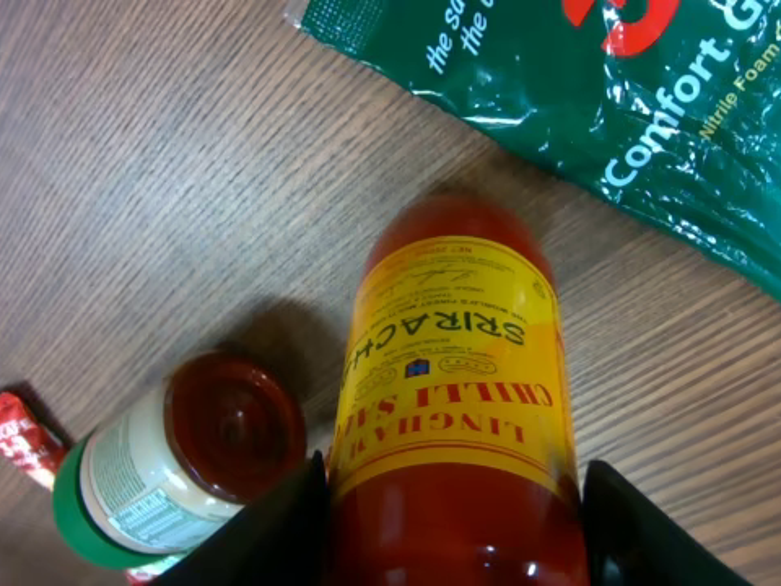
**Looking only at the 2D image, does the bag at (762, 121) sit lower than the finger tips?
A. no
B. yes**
A.

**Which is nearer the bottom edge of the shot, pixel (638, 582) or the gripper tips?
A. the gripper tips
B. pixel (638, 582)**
B.

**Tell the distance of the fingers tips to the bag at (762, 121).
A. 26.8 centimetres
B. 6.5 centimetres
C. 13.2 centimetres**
C.

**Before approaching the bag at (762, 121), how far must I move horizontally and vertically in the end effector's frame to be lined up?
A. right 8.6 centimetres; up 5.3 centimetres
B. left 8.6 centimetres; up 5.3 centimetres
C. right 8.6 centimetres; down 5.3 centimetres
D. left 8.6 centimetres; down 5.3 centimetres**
A.

